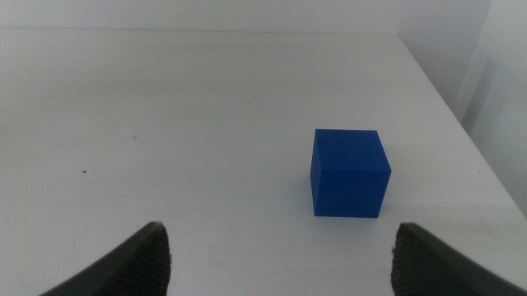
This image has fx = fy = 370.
Is the blue cube at a distance of less than 8.9cm from the tips of the gripper fingers? Yes or no?

no

